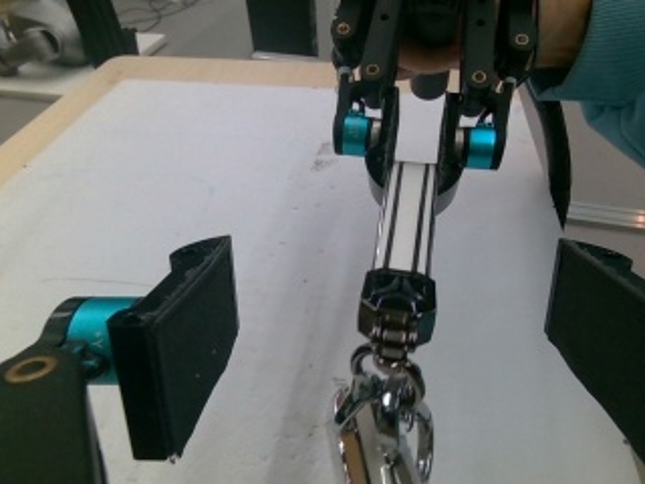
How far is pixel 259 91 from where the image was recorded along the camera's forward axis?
0.54m

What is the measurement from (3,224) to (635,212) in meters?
1.26

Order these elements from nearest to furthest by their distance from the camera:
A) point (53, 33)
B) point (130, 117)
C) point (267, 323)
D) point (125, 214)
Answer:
point (267, 323) → point (125, 214) → point (130, 117) → point (53, 33)

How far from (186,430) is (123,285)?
11.10 inches

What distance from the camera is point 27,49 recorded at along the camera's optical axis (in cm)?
194.5

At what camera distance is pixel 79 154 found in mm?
456

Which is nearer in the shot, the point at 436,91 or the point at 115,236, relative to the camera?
the point at 436,91

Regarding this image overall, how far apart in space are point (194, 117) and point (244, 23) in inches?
94.49

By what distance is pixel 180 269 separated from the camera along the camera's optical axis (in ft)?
0.28

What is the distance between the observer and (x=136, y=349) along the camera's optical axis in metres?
0.07

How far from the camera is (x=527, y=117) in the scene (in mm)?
482

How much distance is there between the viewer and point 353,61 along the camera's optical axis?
6.84 inches

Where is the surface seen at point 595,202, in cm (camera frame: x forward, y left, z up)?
(108.6, -70.7, 10.2)

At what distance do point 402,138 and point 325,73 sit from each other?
0.20 metres

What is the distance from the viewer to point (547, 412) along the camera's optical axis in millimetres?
244

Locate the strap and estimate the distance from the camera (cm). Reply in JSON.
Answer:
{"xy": [408, 216], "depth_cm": 13.7}

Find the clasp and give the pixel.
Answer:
(385, 404)

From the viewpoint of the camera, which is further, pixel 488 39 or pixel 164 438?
pixel 488 39

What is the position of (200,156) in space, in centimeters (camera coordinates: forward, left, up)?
(44.5, 12.1, 8.6)
